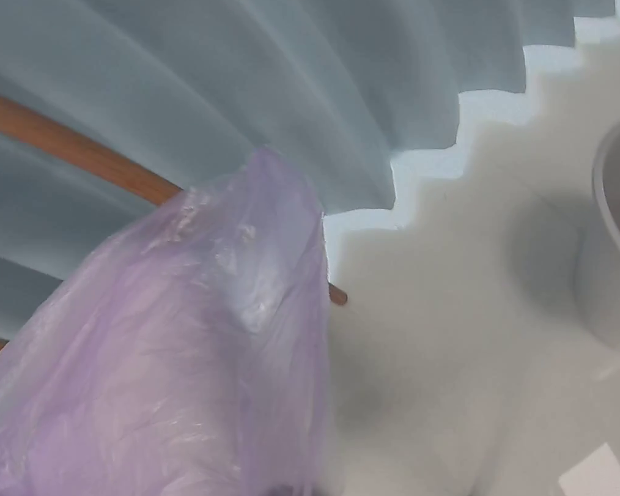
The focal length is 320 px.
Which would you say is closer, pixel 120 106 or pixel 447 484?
pixel 120 106

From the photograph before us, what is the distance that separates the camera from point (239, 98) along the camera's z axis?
392 millimetres

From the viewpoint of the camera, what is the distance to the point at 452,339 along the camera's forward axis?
481 mm

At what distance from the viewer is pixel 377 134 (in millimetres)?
544

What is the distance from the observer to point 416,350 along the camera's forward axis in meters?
0.502

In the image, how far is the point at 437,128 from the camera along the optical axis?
545 millimetres

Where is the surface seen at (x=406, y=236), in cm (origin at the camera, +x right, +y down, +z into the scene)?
(18.7, -2.5, 62.2)

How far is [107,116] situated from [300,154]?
10.17 inches

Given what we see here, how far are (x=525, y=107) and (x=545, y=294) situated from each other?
424mm

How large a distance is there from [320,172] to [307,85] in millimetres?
140

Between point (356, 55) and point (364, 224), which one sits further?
point (364, 224)

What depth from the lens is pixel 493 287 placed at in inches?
19.29

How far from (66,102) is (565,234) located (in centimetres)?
70.7

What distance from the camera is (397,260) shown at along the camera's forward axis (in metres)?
0.606

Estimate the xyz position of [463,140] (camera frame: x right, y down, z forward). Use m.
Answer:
(0.325, -0.240, 0.659)

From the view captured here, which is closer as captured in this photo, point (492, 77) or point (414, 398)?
point (414, 398)

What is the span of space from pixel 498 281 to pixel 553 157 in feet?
0.937

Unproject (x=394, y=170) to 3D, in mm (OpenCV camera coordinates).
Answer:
(181, -169, 691)

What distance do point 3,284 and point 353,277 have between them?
0.585m

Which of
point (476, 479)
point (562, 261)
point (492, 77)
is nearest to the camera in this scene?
point (476, 479)

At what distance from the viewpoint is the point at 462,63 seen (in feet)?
1.740

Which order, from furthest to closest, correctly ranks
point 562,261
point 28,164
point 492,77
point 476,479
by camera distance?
point 492,77 > point 562,261 > point 476,479 > point 28,164

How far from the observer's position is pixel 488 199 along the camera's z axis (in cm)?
57.2
